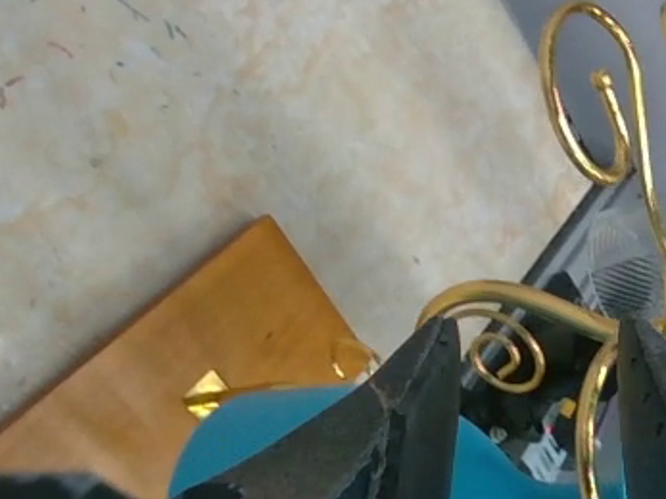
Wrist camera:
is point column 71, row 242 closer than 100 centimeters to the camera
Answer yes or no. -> yes
